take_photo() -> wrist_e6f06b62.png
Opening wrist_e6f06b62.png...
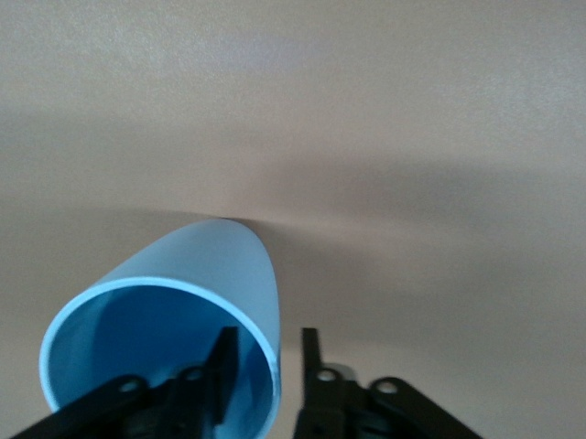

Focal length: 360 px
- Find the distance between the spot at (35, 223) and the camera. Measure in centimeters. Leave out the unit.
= 20.6
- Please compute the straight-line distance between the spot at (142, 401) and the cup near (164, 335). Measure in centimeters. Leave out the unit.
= 6.7
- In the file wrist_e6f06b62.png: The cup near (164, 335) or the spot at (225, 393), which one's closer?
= spot at (225, 393)
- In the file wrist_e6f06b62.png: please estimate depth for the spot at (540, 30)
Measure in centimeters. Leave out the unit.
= 17.8
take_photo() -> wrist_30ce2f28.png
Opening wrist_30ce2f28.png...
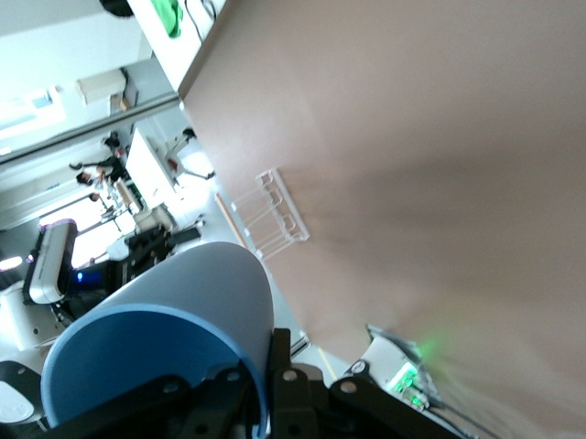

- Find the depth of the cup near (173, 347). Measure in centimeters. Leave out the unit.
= 17.5
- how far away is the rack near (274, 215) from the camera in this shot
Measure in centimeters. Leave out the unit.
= 115.3
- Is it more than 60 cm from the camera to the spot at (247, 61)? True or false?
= true
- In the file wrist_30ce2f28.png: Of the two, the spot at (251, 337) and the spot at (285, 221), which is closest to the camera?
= spot at (251, 337)
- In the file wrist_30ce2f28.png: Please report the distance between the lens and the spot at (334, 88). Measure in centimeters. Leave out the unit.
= 65.3
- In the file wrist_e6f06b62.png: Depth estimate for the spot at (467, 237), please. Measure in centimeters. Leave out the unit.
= 20.9
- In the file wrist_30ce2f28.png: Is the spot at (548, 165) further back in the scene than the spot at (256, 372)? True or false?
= true
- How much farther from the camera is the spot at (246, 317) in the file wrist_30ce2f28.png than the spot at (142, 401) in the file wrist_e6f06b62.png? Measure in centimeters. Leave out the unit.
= 2.5
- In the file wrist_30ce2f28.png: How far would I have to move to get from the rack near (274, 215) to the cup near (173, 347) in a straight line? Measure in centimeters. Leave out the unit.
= 98.1
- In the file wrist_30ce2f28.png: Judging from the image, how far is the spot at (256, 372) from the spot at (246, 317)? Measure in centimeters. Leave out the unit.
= 2.1
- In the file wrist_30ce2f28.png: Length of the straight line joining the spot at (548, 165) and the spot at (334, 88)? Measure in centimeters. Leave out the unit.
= 37.1
